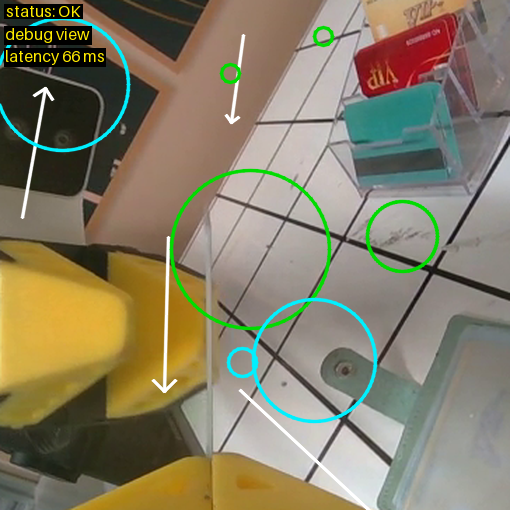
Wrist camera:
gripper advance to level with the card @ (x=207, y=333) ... 5.9cm
